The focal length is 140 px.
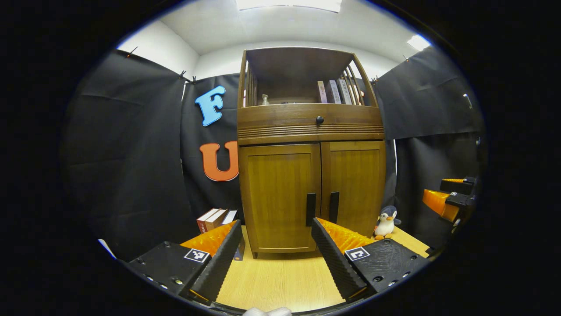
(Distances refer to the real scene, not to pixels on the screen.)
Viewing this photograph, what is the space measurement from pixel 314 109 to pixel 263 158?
0.829 feet

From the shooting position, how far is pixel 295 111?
1.431ft

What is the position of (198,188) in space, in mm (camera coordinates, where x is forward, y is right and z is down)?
(866, -568, 228)

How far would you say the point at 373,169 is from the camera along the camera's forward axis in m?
0.424

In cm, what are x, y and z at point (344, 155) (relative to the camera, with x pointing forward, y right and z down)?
(42.9, 21.9, -2.1)

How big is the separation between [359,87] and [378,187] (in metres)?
0.545

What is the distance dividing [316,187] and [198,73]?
54.15 inches

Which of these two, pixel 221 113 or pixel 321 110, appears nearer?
pixel 321 110

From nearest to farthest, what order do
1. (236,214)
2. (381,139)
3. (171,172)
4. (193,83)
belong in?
(381,139), (236,214), (171,172), (193,83)

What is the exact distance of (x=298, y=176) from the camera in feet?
1.432

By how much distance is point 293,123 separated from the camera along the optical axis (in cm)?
43.6

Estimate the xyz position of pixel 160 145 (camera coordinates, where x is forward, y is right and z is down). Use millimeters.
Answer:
(632, -720, -105)

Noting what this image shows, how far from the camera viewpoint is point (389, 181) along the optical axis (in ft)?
3.143

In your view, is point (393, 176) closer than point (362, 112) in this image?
No

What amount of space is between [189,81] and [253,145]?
1.062 m

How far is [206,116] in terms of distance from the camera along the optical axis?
2.866 feet

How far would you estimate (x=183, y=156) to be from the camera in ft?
2.795

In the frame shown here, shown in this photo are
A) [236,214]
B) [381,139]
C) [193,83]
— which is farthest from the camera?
[193,83]

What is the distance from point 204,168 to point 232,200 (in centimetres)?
32.0

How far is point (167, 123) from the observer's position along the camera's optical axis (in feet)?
2.211

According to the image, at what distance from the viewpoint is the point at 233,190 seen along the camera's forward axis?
0.889 metres

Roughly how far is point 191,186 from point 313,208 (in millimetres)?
860

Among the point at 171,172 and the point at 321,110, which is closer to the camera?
the point at 321,110
